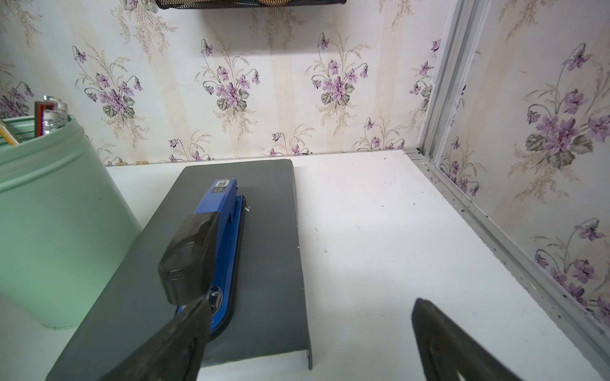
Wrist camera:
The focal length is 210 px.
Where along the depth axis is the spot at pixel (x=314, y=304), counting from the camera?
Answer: The camera is 8.3 inches from the spot at pixel (x=314, y=304).
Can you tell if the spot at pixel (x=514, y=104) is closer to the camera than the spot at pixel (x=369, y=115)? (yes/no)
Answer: Yes
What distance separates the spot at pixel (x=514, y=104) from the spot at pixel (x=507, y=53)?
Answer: I get 2.9 inches.
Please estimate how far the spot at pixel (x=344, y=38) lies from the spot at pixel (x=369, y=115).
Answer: Somewhere around 5.8 inches.
